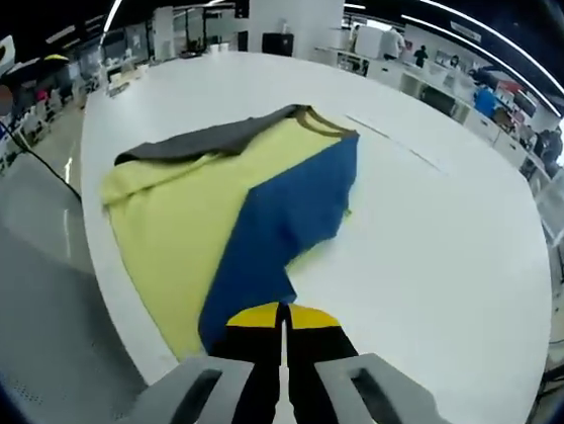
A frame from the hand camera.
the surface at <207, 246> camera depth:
9 inches
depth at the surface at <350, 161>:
13 inches
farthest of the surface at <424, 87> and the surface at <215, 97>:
the surface at <424, 87>
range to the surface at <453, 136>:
20 inches
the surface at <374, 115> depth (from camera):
20 inches
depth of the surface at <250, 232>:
9 inches
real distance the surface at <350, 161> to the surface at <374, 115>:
11 inches
